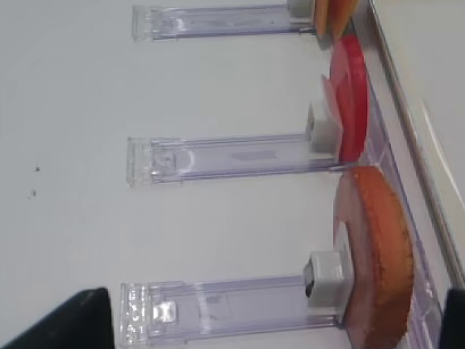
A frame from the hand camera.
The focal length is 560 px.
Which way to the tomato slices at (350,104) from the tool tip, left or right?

right

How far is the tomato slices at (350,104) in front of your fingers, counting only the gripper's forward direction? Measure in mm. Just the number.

234

